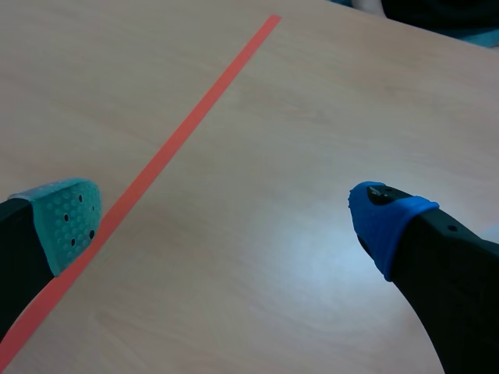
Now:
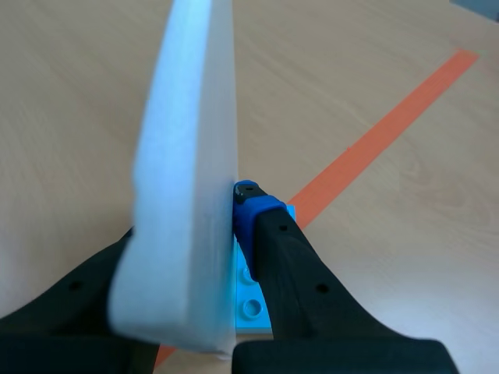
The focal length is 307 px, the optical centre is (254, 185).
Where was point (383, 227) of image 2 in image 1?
[233, 120]
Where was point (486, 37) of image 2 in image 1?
[286, 4]
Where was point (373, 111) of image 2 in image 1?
[222, 66]
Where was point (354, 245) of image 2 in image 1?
[220, 132]
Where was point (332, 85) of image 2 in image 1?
[196, 56]
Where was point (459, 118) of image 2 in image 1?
[270, 58]
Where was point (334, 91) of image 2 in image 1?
[198, 59]
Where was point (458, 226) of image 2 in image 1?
[270, 111]
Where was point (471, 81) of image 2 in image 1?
[277, 34]
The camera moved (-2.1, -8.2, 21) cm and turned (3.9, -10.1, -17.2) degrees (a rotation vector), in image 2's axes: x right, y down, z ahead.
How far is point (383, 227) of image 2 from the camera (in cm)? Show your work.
Same point in image 1: (233, 120)
Lens distortion: small
Corrected for the turn = (233, 120) rotated by (-3.9, 10.1, 17.2) degrees = (303, 146)
Disparity in y = 146 - 227 = -81 px
Pixels from centre = 146 - 185 = -39 px
Depth = (focal length * move down - pixels from centre * move ahead) / disparity = (307 * (-8.2) - (-39) * 21) / (-81) = (-2517.4 - (-819)) / (-81) = -1698.4 / (-81) = 21.0 cm
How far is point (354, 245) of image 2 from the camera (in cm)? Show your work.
Same point in image 1: (220, 132)
Lens distortion: small
Corrected for the turn = (220, 132) rotated by (-3.9, 10.1, 17.2) degrees = (287, 153)
Disparity in y = 153 - 245 = -92 px
Pixels from centre = 153 - 185 = -32 px
Depth = (focal length * move down - pixels from centre * move ahead) / disparity = (307 * (-8.2) - (-32) * 21) / (-92) = (-2517.4 - (-672)) / (-92) = -1845.4 / (-92) = 20.1 cm
